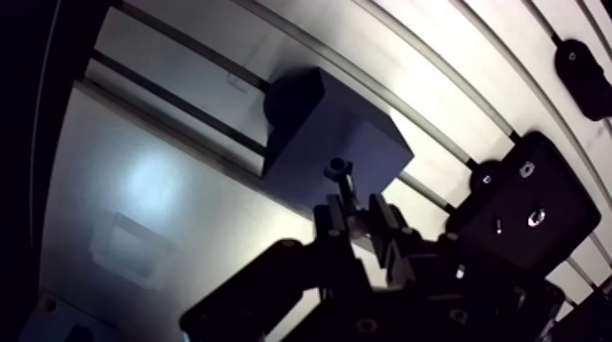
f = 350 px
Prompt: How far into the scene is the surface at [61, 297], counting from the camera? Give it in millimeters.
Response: 407 millimeters.

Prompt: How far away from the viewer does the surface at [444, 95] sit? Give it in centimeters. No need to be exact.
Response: 27 centimeters.

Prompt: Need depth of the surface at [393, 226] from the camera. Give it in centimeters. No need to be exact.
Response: 14 centimeters.

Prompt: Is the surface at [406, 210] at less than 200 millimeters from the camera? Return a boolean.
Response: False

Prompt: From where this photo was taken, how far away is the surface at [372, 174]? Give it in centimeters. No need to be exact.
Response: 23 centimeters.

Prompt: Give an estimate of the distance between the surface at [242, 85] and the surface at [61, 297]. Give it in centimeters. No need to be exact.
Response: 41 centimeters.

